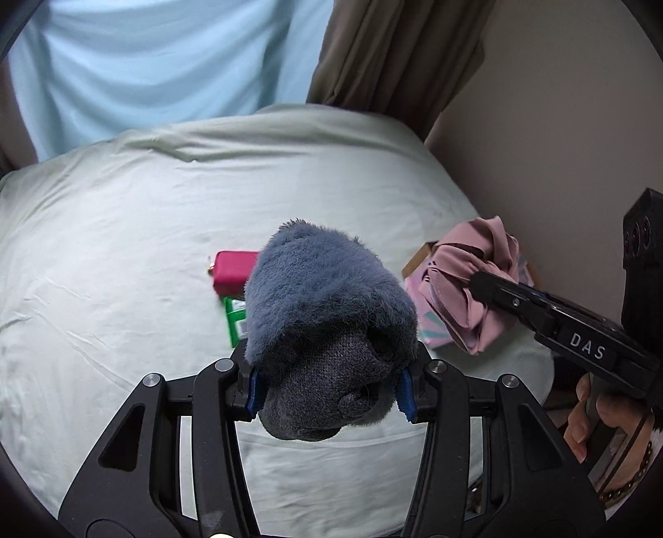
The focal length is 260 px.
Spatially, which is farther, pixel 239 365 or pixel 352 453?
pixel 352 453

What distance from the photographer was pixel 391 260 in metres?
0.480

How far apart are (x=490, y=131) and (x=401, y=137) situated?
0.308 metres

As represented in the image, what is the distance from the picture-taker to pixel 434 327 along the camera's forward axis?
0.379m

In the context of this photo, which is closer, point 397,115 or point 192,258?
point 192,258

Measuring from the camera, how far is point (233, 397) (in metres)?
0.069

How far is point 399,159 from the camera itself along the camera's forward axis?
27.10 inches

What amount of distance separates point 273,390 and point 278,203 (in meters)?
0.438

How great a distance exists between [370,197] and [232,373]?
21.35 inches

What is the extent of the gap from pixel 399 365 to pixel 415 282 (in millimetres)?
354

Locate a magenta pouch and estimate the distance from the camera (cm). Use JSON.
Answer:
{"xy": [233, 269], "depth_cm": 34.6}

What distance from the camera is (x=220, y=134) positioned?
50.9 cm

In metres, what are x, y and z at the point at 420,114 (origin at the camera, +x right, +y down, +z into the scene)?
(0.338, -0.538, 0.782)

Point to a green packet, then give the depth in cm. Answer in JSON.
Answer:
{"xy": [235, 319], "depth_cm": 31.8}

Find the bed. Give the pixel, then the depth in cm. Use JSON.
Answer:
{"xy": [124, 248], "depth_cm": 33.4}

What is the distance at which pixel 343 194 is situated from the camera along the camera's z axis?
551mm

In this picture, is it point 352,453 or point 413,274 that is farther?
point 413,274

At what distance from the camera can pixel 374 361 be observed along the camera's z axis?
0.255 ft

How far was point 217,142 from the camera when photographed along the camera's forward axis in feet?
1.650

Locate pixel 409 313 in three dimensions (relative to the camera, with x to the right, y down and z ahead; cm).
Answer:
(2.7, 1.8, 8.1)
